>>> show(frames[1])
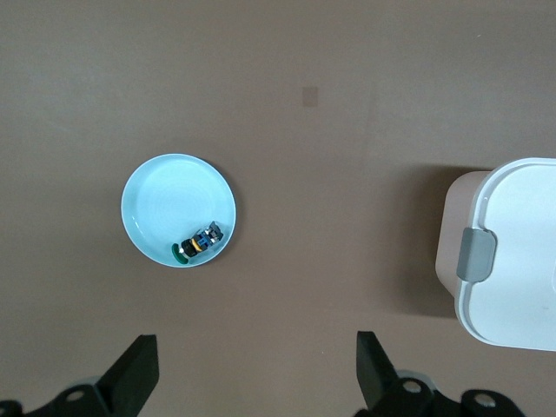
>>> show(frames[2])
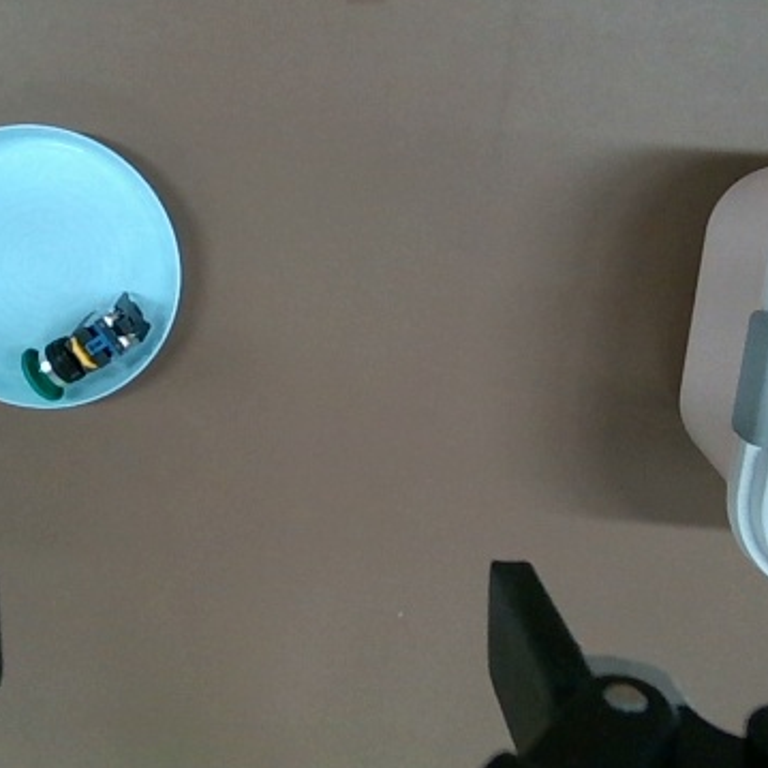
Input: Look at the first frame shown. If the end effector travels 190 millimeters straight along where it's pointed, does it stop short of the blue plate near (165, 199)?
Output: yes
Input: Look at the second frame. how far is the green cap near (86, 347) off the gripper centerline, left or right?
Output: 122 millimeters left
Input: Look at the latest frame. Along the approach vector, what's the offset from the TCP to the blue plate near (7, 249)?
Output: 380 millimeters
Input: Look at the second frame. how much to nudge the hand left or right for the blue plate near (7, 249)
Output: 182 millimeters left
